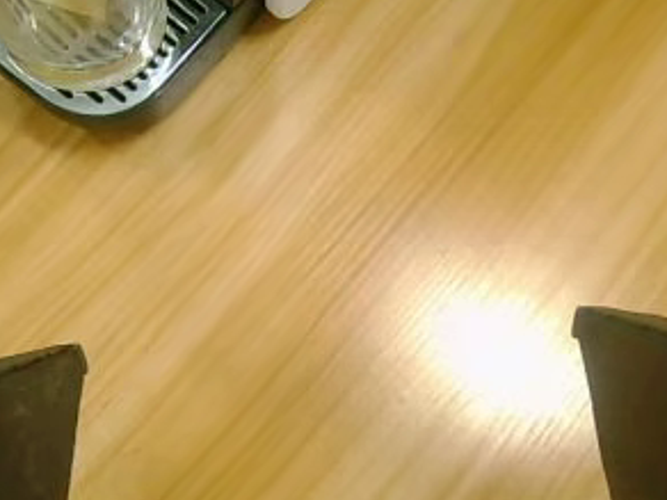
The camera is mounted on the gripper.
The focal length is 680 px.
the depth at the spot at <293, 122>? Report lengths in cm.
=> I'd say 30.9 cm.
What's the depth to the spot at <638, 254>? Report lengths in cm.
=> The camera is 31.2 cm from the spot at <638, 254>.
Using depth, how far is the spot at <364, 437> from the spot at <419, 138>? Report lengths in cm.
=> approx 13.4 cm
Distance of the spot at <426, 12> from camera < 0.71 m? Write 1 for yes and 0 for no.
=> 1
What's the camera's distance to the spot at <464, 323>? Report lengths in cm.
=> That's 29.2 cm.
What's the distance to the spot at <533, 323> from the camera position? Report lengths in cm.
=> Roughly 29.6 cm from the viewpoint.
